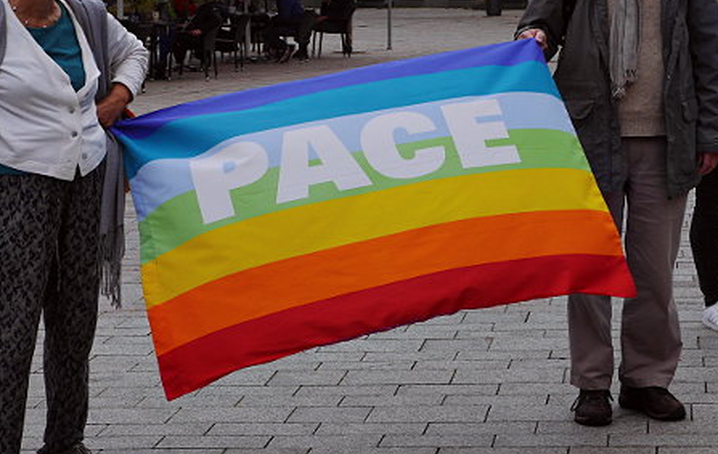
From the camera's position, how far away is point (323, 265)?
19.0 ft

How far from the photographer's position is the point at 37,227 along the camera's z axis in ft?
18.4

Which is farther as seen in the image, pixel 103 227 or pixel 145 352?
pixel 145 352

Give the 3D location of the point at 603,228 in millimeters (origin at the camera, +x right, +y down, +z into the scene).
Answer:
(746, 5, 5966)

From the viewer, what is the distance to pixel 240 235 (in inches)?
228

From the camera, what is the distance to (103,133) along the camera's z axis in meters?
5.79

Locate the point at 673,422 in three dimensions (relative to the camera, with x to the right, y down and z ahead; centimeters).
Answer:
(103, 64, 641)

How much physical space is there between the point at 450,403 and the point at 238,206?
1397 millimetres

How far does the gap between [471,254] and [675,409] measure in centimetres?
101

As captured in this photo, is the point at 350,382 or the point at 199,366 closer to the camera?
the point at 199,366

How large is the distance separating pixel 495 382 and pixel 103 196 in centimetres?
194

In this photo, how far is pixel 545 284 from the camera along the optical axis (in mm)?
5923

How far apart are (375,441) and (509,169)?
39.6 inches

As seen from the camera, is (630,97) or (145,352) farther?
(145,352)

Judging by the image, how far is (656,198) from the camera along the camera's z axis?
6.40m

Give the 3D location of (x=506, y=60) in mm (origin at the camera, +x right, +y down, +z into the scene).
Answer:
(466, -526, 6148)

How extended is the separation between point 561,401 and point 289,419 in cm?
95

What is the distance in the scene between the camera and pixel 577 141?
6.08 meters

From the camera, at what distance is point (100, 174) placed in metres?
5.85

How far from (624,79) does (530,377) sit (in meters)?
1.42

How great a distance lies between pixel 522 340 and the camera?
7.97m
